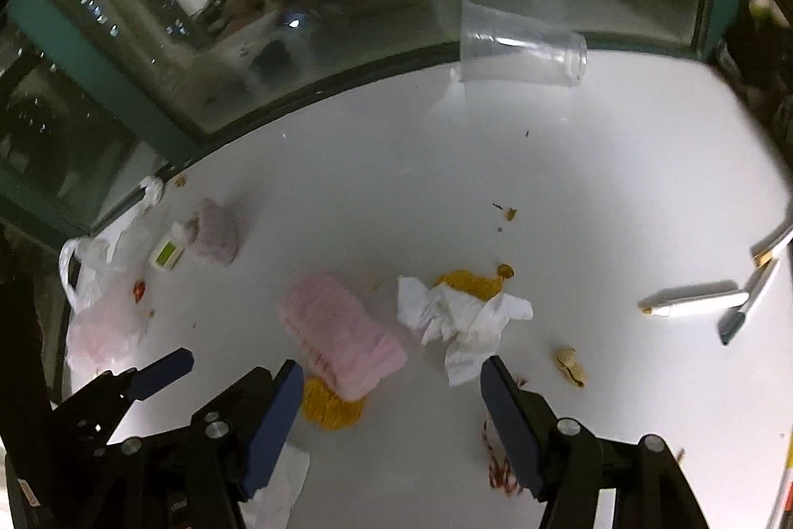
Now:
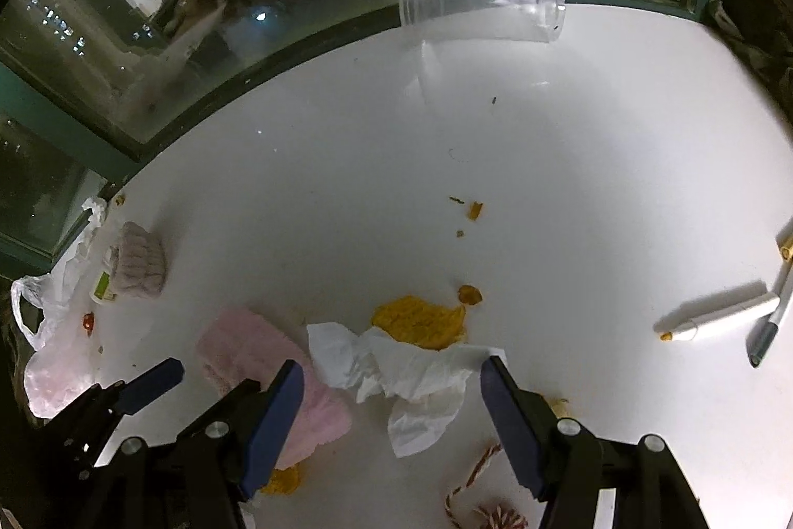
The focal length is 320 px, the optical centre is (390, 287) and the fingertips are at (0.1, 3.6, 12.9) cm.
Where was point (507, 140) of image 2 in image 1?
[536, 164]
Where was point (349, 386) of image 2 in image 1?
[420, 326]
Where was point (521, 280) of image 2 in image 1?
[543, 264]
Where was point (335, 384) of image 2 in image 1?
[411, 323]
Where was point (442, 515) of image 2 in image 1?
[480, 437]
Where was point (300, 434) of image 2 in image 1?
[363, 371]
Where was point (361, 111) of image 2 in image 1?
[423, 130]
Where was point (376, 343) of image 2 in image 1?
[445, 292]
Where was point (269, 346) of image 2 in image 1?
[343, 305]
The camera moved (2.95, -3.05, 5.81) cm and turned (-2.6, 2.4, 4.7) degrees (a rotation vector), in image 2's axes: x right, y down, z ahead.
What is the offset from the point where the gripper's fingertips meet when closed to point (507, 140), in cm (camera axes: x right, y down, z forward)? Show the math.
Same point in image 1: (536, 164)
Lens distortion: too large to triangulate
Depth: about 17.2 cm
Right of the camera: about 7.1 cm
Down from the camera: about -9.0 cm
From the fingertips = (right, down, depth) - fingertips = (7.1, -9.0, 17.2) - (0.1, 3.6, 12.9) = (7.0, -12.6, 4.3) cm
Between the fingers? no
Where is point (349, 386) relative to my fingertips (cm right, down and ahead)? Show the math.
Same point in image 1: (420, 326)
Lens distortion: small
Without the rotation = (420, 326) rotated by (2.6, -2.4, -4.7) degrees = (409, 309)
Disparity in y = 309 - 386 = -77 px
Pixels from centre = 309 - 287 = 22 px
Depth = (focal length * move down - pixels from centre * move ahead) / disparity = (320 * (-3.05) - 22 * 5.81) / (-77) = (-976 - 127.82) / (-77) = -1103.82 / (-77) = 14.3 cm
Right of the camera: about -1.9 cm
Down from the camera: about 4.6 cm
From the fingertips = (right, down, depth) - fingertips = (-1.9, 4.6, 14.3) - (0.1, 3.6, 12.9) = (-2.0, 1.0, 1.4) cm
Between the fingers? maybe
